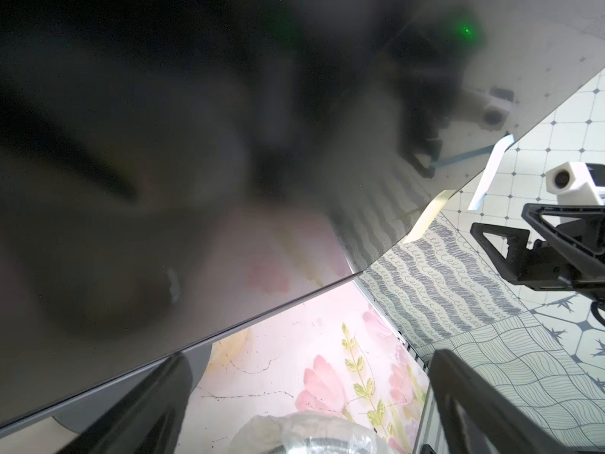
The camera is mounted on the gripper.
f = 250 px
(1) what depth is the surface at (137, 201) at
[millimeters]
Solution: 78mm
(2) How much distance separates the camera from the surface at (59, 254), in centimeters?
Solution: 8.0cm
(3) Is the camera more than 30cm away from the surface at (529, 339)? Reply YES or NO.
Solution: YES
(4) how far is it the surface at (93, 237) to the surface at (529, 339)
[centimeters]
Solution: 73.6cm
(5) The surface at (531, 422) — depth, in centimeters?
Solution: 6.1cm
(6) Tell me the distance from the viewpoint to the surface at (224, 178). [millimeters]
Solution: 88mm
